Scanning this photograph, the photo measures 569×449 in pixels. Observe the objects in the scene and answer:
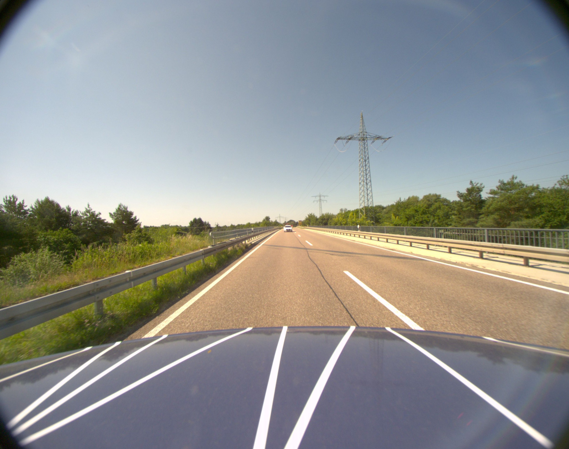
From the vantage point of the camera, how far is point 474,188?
34604mm

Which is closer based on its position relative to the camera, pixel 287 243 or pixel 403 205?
pixel 287 243

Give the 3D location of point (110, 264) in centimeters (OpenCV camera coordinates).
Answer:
(-719, 156, 821)

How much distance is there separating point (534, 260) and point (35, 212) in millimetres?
65680

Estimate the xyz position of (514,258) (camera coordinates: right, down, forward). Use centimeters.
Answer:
(662, 93, 577)

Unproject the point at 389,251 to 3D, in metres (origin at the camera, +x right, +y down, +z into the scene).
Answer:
(5.93, 1.40, 11.46)

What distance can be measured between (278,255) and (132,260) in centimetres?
645

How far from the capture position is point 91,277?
6.57 metres

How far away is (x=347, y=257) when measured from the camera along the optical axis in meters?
9.72

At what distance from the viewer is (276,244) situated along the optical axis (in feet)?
53.8

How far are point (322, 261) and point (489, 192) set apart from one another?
3008cm

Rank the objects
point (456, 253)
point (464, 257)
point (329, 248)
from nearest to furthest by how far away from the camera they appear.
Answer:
point (464, 257), point (456, 253), point (329, 248)

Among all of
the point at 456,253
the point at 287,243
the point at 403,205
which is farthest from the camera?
the point at 403,205

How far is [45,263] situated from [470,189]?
50.5m

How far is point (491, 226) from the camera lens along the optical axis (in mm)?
25021

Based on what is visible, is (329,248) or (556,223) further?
(556,223)

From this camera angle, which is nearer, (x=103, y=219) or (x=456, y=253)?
(x=456, y=253)

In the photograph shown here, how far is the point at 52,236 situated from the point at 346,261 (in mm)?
45322

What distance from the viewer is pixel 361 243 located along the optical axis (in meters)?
16.0

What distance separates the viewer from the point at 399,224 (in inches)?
1312

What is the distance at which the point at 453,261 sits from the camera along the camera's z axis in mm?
7636

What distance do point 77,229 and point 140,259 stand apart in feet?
138

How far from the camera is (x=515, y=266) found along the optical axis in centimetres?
629
